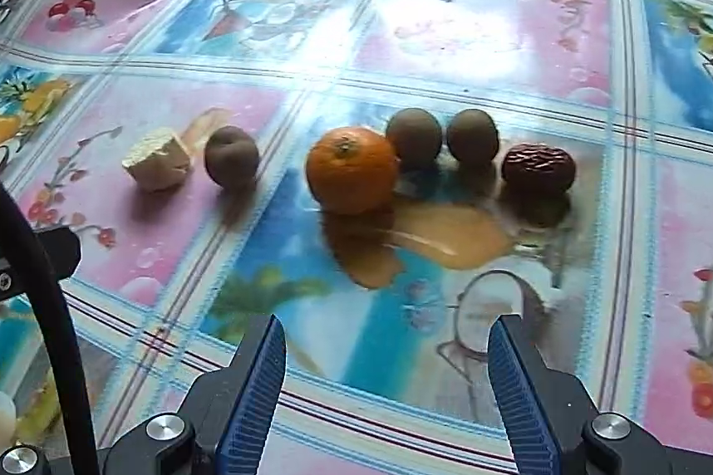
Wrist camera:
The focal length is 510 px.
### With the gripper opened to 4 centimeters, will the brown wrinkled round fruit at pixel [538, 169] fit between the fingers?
Yes

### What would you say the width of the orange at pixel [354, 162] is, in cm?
Roughly 3.3 centimeters.

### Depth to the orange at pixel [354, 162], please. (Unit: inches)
Its depth is about 6.9 inches.

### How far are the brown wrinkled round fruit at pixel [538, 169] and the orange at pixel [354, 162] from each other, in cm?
The distance is about 6.6 centimeters.

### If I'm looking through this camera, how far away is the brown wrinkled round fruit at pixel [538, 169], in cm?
The camera is 17.9 centimeters from the brown wrinkled round fruit at pixel [538, 169].

